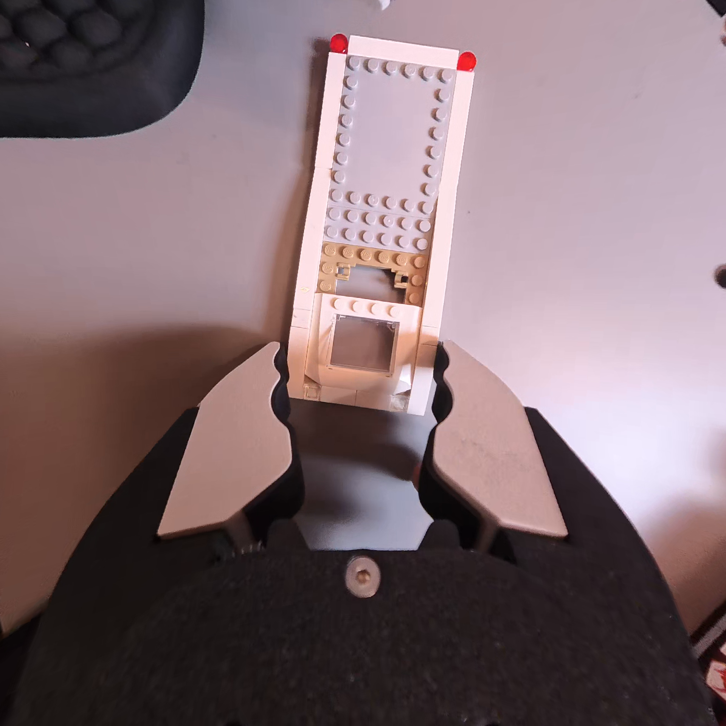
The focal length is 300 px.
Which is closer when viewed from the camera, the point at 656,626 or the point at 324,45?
the point at 656,626

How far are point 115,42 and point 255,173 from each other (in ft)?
0.22

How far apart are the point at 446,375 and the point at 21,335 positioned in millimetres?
196

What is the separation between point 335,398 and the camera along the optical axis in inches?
5.45

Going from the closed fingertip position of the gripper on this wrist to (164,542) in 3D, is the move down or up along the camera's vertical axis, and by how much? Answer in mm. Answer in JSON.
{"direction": "down", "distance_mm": 43}

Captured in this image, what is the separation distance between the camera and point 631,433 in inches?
5.73

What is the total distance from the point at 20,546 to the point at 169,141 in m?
0.21

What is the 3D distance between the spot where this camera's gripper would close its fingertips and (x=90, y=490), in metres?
0.15

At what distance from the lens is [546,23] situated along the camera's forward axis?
0.14 metres

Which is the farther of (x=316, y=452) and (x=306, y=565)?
(x=316, y=452)

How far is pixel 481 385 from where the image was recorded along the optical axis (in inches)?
3.89

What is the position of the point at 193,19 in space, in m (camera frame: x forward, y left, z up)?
(0.132, 0.074, 0.149)

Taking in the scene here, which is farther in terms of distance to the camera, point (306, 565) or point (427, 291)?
point (427, 291)

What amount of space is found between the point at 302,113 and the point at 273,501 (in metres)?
0.16

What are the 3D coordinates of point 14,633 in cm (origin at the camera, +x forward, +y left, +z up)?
(14.3, 16.4, -12.7)

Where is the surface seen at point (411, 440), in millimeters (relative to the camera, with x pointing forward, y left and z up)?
(147, -23, -37)

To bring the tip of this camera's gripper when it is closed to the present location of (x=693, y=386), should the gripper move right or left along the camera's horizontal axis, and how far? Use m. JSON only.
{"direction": "right", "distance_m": 0.157}

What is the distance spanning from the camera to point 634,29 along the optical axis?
0.455 feet

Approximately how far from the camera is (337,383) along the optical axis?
5.37 inches

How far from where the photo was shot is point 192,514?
6.2 cm

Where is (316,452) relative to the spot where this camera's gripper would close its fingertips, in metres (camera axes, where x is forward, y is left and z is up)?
(0.003, 0.022, -0.051)

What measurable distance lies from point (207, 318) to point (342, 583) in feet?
0.43

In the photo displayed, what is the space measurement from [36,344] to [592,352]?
0.869ft

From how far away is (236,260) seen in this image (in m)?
0.14

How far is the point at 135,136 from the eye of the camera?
142 mm
